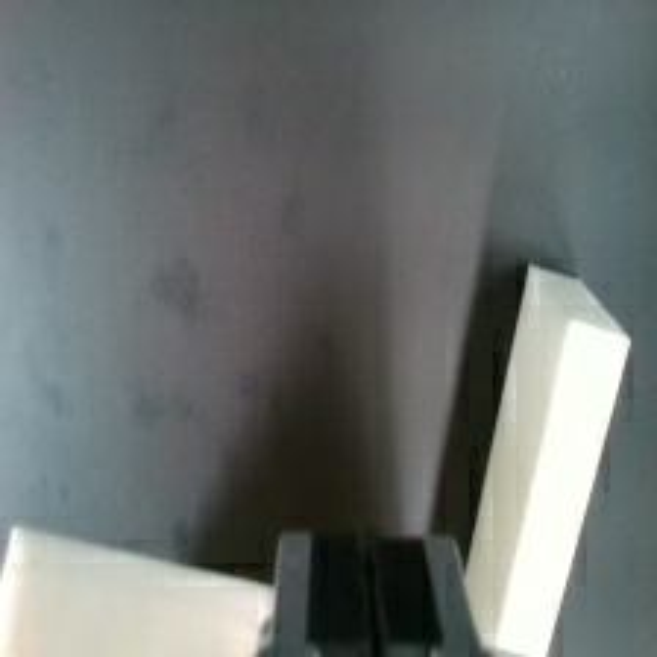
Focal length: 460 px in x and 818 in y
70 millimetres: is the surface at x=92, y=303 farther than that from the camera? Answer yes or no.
Yes.
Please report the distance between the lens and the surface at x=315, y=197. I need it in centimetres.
Roughly 16.0 centimetres.
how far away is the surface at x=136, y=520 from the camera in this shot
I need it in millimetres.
Roughly 184 millimetres.
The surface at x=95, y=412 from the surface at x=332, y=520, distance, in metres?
Roughly 0.094 metres.
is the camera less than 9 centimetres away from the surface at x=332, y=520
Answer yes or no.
No.
